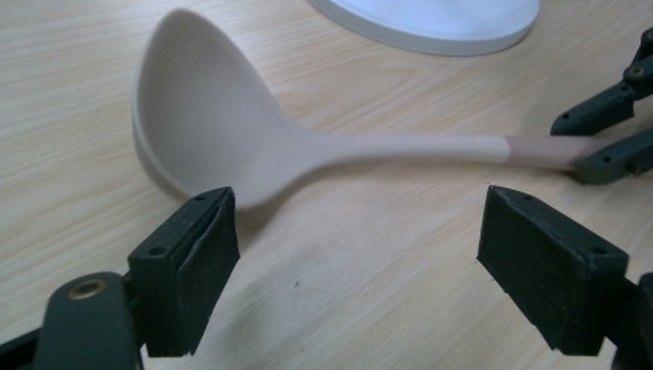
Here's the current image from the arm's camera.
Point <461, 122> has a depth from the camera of 20.0 centimeters.
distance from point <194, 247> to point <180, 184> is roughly 7.1 centimeters
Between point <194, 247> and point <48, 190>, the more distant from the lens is point <48, 190>.
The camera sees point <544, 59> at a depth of 24.9 centimeters.
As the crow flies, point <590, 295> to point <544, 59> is 24.6 centimeters.
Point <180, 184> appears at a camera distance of 13.5 centimeters.
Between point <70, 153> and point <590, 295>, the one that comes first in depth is point <590, 295>.
